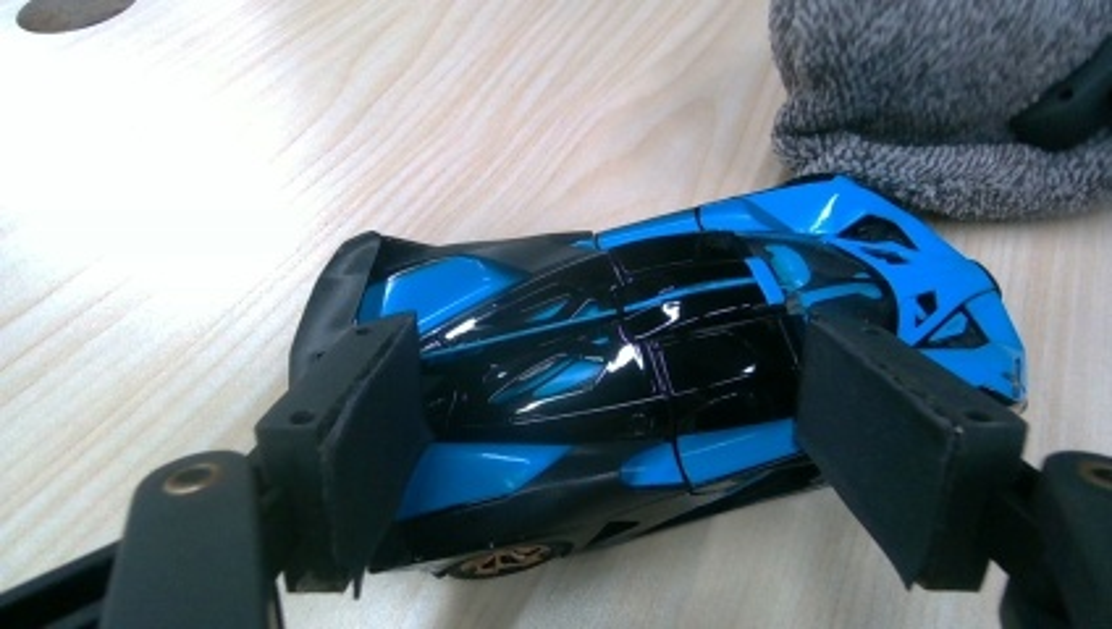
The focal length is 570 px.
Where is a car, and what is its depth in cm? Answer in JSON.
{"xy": [612, 339], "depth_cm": 10.0}
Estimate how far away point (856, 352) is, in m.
0.08
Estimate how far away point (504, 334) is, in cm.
9.5
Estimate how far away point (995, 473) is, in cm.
6.1
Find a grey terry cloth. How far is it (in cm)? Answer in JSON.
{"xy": [913, 72], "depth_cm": 14.1}
